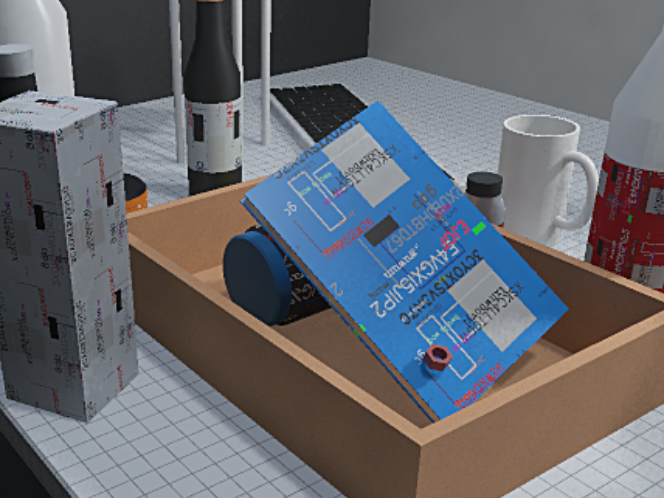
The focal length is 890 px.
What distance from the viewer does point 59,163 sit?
0.53m

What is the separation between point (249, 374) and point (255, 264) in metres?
0.12

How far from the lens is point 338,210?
649 millimetres

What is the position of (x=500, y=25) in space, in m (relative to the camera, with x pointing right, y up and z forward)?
(0.243, 0.327, 1.376)

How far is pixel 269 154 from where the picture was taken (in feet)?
3.72

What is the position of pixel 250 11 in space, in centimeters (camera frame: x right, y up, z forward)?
(-12.8, 36.9, 140.9)

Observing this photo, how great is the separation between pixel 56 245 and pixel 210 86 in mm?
402

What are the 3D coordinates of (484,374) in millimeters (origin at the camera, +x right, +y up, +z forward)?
(105, -88, 636)

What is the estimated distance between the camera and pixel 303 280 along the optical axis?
0.70 meters

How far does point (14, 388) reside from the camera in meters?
0.62

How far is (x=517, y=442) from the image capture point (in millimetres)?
553

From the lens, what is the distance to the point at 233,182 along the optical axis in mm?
973

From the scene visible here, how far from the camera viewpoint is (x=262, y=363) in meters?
0.59

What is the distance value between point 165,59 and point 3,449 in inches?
26.29

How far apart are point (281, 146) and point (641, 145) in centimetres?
57.5

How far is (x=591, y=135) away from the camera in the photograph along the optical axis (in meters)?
1.22
